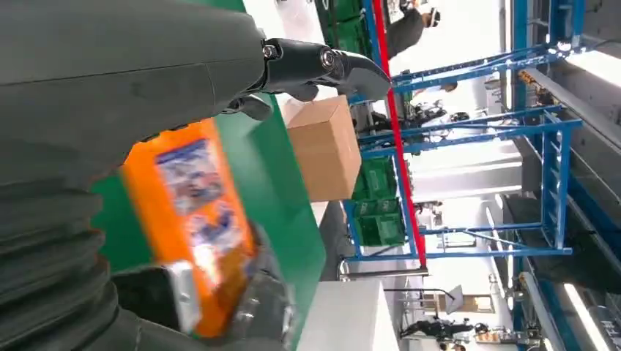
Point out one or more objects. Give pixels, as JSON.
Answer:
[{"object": "bottle", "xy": [193, 213]}]

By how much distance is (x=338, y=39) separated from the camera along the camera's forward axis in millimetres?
2106

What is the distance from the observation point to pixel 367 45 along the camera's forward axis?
7.031ft
